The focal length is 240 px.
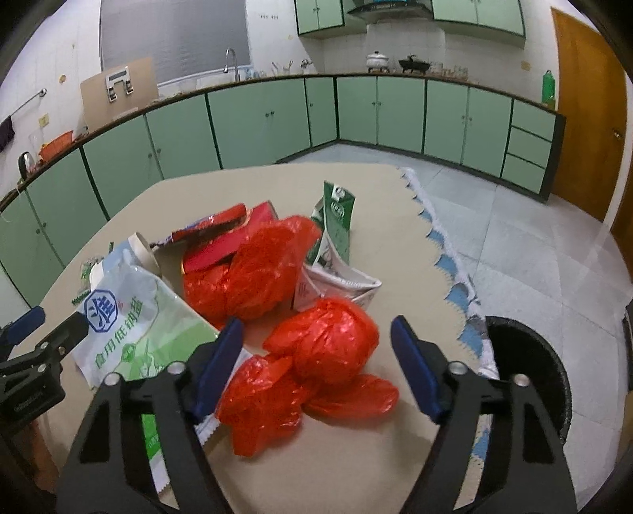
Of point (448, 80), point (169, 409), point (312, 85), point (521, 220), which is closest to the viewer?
point (169, 409)

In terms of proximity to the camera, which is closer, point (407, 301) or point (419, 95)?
point (407, 301)

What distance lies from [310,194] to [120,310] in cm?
24.8

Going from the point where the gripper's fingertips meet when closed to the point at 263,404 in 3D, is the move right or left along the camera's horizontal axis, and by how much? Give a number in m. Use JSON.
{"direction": "left", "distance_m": 0.026}

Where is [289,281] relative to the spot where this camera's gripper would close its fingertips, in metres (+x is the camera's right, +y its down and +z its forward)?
(-0.017, -0.024, 0.006)

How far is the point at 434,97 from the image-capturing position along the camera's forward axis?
55.70 inches

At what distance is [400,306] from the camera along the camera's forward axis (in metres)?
0.158

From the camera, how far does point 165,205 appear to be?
0.339m

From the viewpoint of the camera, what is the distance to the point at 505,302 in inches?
27.23

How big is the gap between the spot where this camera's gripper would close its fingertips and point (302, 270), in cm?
3.3

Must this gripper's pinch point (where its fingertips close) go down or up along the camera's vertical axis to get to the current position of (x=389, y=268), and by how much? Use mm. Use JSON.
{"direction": "up", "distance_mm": 29}

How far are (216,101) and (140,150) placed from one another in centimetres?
57.6

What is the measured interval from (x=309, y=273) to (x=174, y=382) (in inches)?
3.68

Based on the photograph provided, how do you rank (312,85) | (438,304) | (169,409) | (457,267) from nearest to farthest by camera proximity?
(169,409) < (438,304) < (457,267) < (312,85)

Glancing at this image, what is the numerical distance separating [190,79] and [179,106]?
640 mm

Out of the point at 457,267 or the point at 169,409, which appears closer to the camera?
the point at 169,409

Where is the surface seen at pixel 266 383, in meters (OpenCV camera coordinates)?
(-0.023, 0.055, 0.095)

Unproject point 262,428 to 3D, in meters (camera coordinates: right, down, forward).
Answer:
(-0.026, 0.078, 0.090)

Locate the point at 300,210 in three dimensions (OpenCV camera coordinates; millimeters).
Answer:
(-21, -54, 270)

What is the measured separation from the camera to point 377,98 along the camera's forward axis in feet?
5.677

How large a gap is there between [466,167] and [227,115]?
182.1 centimetres

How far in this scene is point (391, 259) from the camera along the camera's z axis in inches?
7.62

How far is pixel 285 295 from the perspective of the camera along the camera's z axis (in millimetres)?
137

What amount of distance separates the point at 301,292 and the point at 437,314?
92mm

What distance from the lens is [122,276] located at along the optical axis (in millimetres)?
146

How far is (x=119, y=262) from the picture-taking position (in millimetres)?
150

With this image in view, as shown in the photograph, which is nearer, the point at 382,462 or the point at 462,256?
the point at 382,462
